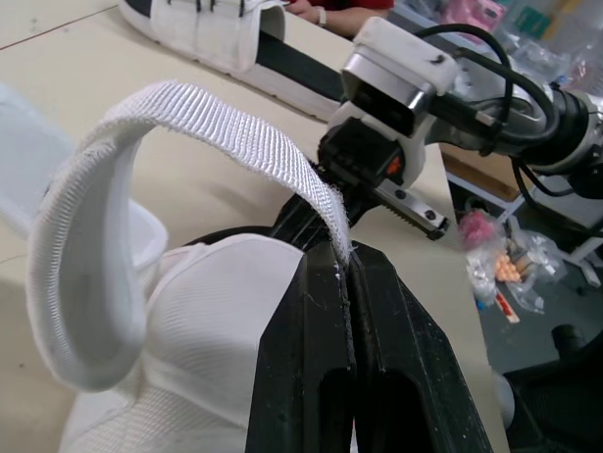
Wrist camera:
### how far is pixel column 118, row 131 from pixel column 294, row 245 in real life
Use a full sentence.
Measured in 3D, the distance from pixel column 294, row 245 to pixel column 118, row 131 is 135 millimetres.

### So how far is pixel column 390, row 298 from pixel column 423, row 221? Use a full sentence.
Pixel column 390, row 298 and pixel column 423, row 221 sit about 143 millimetres from each other.

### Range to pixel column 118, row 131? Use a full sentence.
The z-distance from the camera to pixel column 118, row 131 is 65 millimetres.

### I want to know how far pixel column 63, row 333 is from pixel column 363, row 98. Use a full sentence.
The estimated distance from pixel column 363, row 98 to pixel column 63, row 333 is 162 millimetres.

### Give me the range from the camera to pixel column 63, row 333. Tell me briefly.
Pixel column 63, row 333 sits 79 millimetres from the camera.

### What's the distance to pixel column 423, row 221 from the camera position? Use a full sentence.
The camera is separated from pixel column 423, row 221 by 202 millimetres.

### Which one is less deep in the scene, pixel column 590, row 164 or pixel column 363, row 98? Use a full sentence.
Of pixel column 590, row 164 and pixel column 363, row 98, the lower depth value goes to pixel column 363, row 98.

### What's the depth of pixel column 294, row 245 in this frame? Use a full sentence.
The z-distance from the camera to pixel column 294, row 245 is 195 millimetres.

